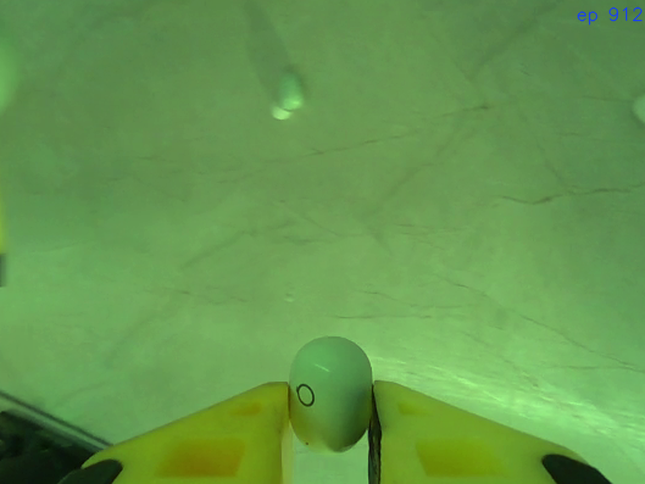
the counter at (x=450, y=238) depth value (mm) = 252
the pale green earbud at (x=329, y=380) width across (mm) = 14
